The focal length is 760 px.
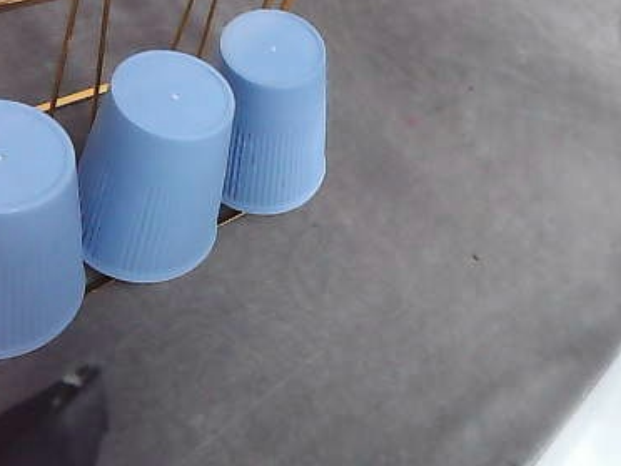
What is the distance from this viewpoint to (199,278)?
49.0 cm

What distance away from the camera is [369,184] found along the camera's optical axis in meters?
0.582

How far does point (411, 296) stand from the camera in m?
0.537

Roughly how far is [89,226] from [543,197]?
1.299 ft

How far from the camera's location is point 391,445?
0.470 metres

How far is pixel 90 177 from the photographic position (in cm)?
38.6

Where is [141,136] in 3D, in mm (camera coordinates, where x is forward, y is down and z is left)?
(350, -44, 75)

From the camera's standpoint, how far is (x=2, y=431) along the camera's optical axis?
105 mm

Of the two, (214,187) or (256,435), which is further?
(256,435)

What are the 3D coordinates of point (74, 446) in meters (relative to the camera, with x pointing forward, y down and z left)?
(0.117, 0.031, 0.034)

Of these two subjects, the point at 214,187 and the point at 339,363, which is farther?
the point at 339,363

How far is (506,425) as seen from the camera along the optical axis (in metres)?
0.504

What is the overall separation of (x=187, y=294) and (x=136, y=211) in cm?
10.9

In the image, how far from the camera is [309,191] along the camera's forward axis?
0.473 meters

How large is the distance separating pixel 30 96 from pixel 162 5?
0.143m

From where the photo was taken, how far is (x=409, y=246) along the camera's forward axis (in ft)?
1.844

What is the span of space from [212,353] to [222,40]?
0.184 m

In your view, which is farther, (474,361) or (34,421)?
(474,361)

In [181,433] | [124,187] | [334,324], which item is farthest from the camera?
[334,324]

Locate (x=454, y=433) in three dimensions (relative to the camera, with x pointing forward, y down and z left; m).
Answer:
(0.488, 0.129, -0.093)

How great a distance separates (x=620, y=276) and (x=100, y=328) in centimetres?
41.6

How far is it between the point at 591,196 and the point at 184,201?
42.4 cm

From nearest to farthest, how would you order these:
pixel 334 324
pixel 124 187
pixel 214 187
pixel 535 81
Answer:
pixel 124 187
pixel 214 187
pixel 334 324
pixel 535 81
